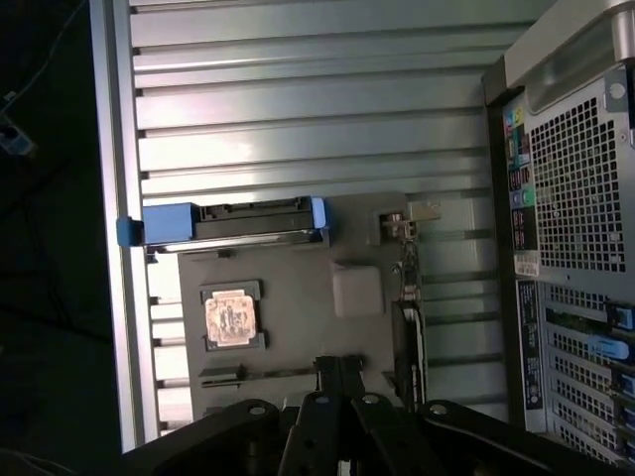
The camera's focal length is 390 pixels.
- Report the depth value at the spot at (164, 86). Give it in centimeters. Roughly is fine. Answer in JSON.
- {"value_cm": 37}
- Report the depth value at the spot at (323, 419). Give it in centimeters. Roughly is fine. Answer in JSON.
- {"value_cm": 9}
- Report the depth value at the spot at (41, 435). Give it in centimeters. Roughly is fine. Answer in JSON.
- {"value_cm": 122}
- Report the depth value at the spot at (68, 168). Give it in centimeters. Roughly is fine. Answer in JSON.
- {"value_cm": 119}
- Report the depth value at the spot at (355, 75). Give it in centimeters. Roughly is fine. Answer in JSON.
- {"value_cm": 37}
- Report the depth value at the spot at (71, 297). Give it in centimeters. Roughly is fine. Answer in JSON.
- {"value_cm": 119}
